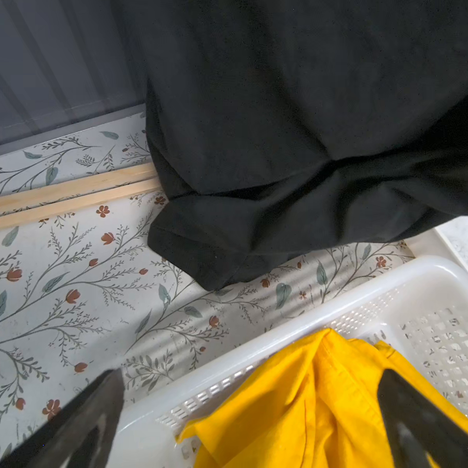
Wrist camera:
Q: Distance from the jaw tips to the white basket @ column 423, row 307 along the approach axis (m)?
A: Approx. 0.15m
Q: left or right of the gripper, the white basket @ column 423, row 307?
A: Right
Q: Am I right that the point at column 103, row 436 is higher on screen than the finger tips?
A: No
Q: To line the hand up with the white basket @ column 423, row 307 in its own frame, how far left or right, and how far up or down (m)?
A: Right: 0.19m, then down: 0.10m
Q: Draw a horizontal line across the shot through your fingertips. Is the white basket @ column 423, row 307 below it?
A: No
